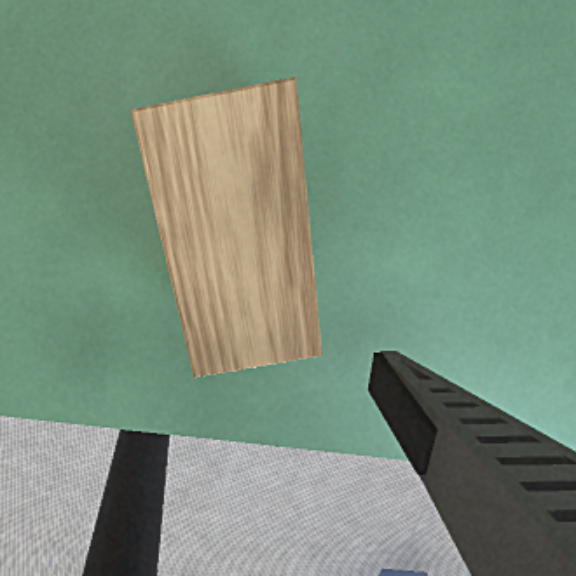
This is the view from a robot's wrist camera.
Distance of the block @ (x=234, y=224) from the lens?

Looks like 5 in.

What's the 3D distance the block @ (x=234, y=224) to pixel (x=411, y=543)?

Somewhere around 73 in.

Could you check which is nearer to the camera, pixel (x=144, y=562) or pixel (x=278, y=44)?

pixel (x=278, y=44)

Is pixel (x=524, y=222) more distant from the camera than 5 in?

yes

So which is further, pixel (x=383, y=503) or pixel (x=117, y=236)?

Pixel (x=383, y=503) is the more distant one.

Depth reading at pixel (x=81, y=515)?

Approximately 49 in.

